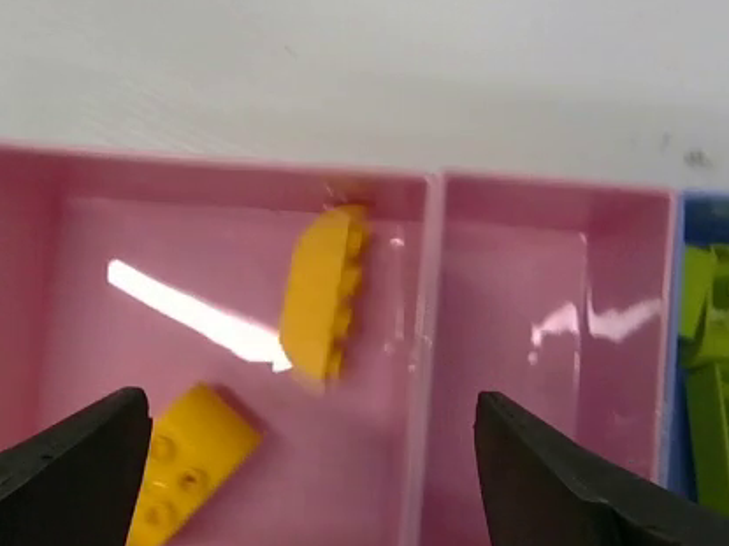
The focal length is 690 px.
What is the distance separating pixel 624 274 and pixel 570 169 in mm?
64

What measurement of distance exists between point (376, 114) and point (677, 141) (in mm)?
124

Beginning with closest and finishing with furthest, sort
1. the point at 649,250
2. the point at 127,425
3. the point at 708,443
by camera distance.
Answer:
the point at 127,425
the point at 649,250
the point at 708,443

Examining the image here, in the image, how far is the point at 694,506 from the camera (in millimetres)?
85

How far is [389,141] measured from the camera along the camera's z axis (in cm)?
28.8

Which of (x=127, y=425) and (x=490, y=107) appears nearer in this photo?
(x=127, y=425)

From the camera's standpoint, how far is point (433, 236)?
0.691 ft

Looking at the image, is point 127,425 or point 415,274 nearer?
point 127,425

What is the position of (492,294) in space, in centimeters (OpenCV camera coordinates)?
(5.1, 0.9, 28.0)

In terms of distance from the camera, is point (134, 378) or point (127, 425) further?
point (134, 378)

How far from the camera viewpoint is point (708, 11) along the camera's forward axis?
0.976 ft

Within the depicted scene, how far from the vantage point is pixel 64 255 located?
10.86 inches

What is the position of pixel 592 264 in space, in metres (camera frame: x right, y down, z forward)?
(0.089, -0.003, 0.275)

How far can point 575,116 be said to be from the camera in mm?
291

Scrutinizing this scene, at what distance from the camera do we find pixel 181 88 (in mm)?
288

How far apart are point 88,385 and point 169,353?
3.5cm

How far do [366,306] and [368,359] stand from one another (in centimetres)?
2.1

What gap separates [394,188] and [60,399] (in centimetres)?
15.8

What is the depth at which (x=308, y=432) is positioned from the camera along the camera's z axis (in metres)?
0.271

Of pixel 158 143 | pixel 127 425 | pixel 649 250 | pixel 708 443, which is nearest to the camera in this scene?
pixel 127 425

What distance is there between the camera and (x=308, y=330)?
0.253m

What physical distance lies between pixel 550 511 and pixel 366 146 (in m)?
0.212

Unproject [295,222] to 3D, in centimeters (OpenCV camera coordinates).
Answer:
(-2.8, -2.0, 28.0)
